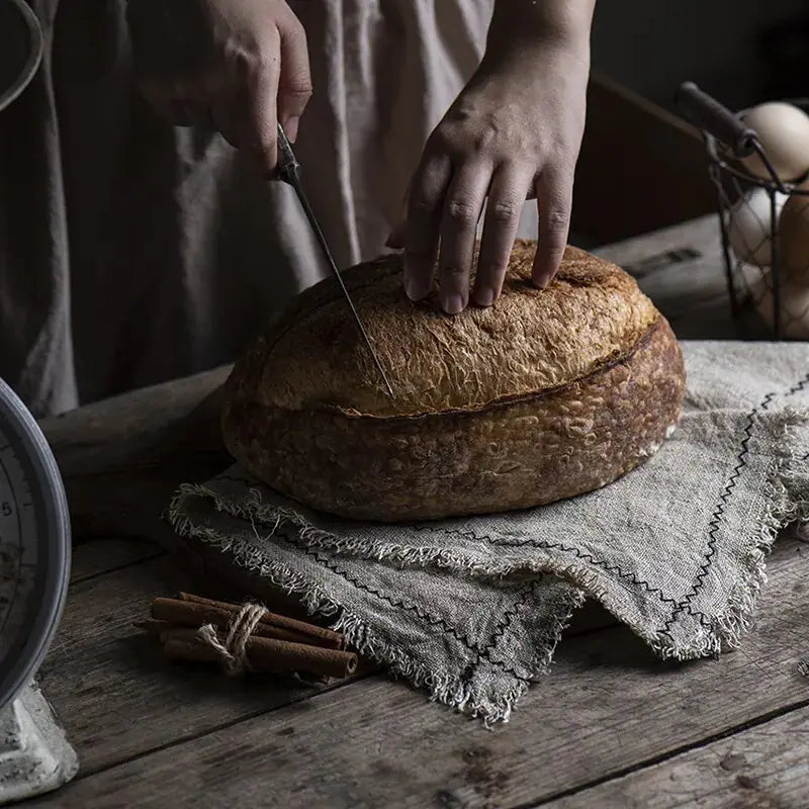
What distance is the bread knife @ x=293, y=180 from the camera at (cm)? Its depth is about 91.0 cm.
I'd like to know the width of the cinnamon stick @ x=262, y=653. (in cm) It's about 1.4 cm across.
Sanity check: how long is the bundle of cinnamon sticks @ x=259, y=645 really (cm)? Best guess, 10.0 cm.
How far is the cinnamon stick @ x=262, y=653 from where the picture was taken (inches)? 33.6 in.
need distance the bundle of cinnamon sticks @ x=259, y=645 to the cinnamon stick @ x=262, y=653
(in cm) roughly 0.4 cm
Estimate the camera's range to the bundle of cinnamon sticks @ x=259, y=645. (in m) Roughly 0.853 m.
